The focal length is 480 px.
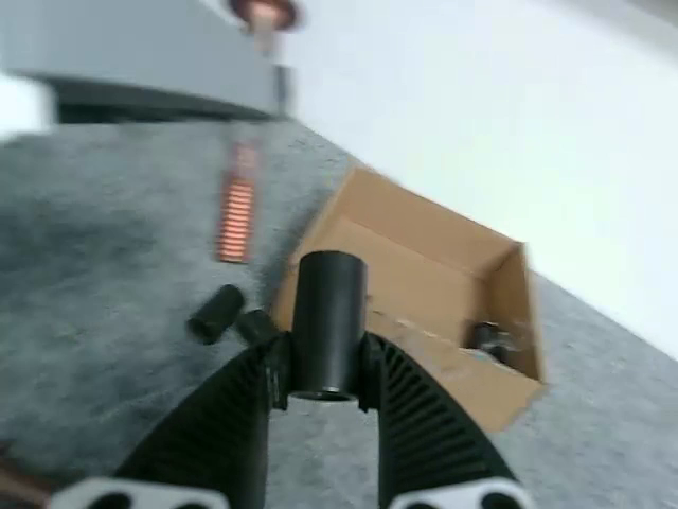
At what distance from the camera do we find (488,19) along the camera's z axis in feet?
1.330

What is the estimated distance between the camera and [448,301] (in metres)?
0.362

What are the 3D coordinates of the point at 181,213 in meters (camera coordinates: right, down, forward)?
(-0.117, -0.029, 0.329)

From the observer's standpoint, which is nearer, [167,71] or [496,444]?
[167,71]

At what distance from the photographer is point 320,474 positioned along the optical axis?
0.221 m

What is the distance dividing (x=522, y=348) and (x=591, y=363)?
0.395ft

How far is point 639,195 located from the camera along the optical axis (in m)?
0.399

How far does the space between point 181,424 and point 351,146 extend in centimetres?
44.8

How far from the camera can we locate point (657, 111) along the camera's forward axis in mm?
372

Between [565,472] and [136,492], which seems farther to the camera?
[565,472]

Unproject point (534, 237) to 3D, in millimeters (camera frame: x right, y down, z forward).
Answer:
(173, -17, 452)

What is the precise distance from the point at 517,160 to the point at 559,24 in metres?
0.112

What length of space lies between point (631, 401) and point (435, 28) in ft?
1.132

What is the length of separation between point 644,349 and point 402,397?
0.404m

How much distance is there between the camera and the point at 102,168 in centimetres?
33.5

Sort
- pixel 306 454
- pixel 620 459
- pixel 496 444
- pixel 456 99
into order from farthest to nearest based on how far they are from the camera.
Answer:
pixel 456 99 > pixel 620 459 > pixel 496 444 > pixel 306 454

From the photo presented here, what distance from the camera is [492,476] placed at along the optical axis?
0.255 feet

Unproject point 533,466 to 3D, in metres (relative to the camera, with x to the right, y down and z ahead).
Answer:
(0.103, 0.119, 0.272)

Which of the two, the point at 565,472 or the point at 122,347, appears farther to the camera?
the point at 565,472

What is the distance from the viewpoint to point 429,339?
9.91 inches

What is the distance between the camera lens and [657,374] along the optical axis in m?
0.396

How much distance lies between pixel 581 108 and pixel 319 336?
1.196 feet

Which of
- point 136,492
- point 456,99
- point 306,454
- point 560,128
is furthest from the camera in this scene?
point 456,99
